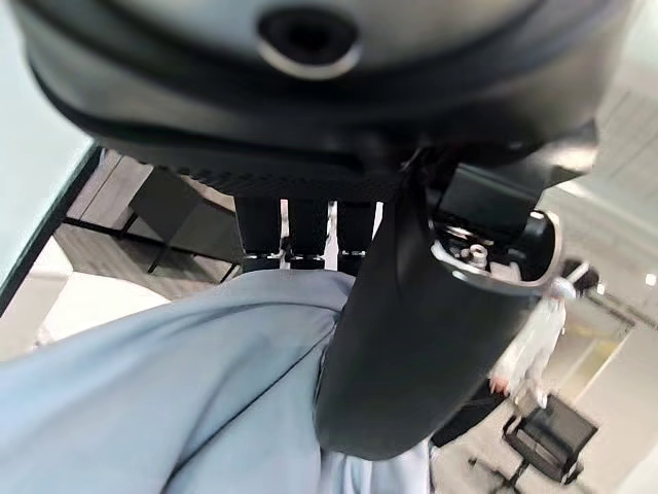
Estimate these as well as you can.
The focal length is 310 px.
[request] Compute the depth of pixel [168, 392] in camera coordinates. (in millimeters) A rough figure will do.
[reply] Pixel [168, 392] sits about 92 millimeters away.
[request] Does pixel [230, 161] fall at a range of less than 30 millimeters from the camera? Return a boolean.
[reply] false
[request] Estimate the distance between the camera and pixel [316, 451]. (in millimeters) A rough figure will do.
[reply] 98 millimeters or so.
[request] distance from camera to pixel [409, 451]? (in millimeters) A rough figure will do.
[reply] Its depth is about 103 millimeters.
